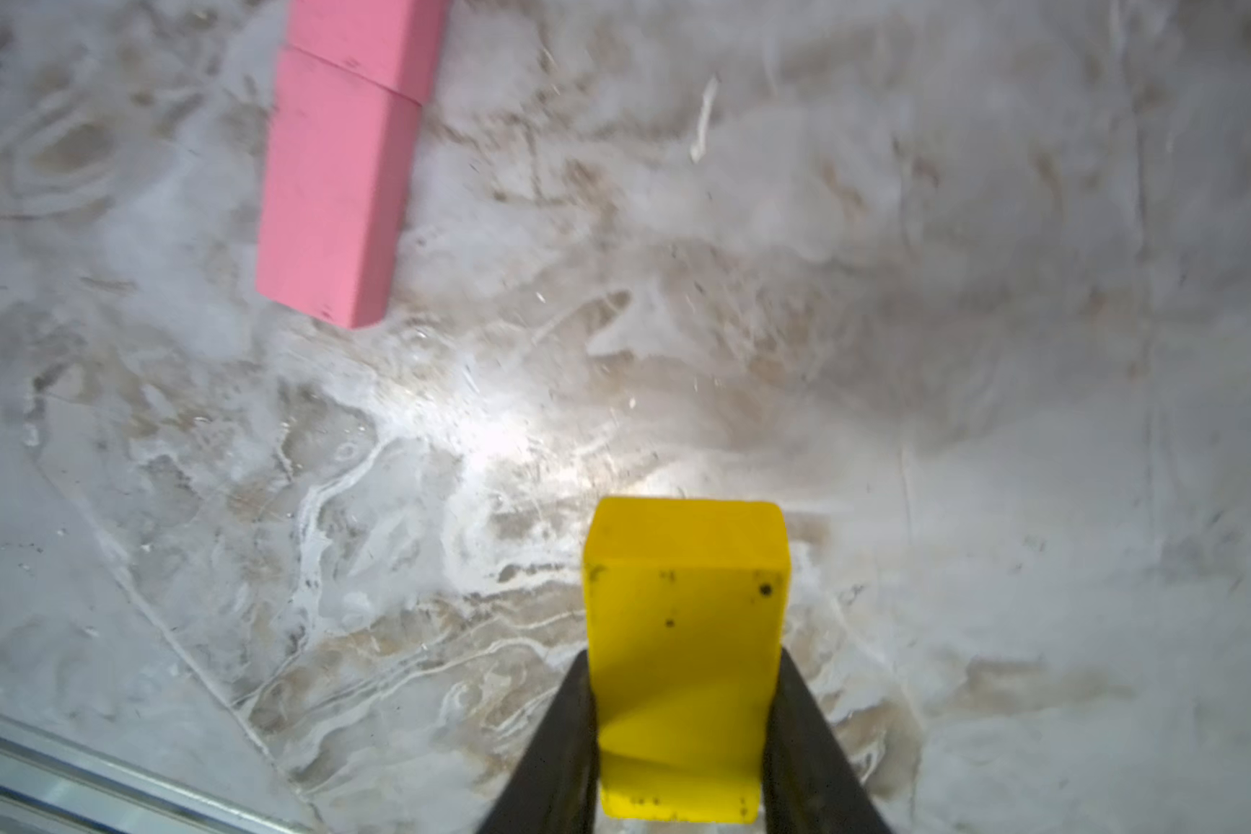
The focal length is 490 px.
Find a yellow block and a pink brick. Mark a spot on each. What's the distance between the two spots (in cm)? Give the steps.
Yellow block: at (685, 565), depth ≈ 7.0 cm
Pink brick: at (368, 17), depth ≈ 11.6 cm
Difference across the image ≈ 13.1 cm
Depth difference = 11.6 - 7.0 = 4.6 cm
Total distance = √(difference across the image² + depth difference²) = √(13.1² + 4.6²) = 13.9 cm
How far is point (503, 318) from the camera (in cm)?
14.8
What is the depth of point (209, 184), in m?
0.143
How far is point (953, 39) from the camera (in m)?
0.122
